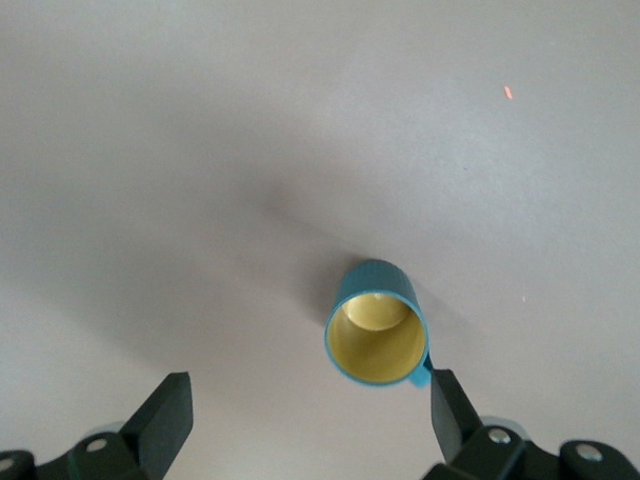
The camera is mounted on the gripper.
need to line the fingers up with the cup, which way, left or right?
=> Right
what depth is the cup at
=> 38.4 centimetres
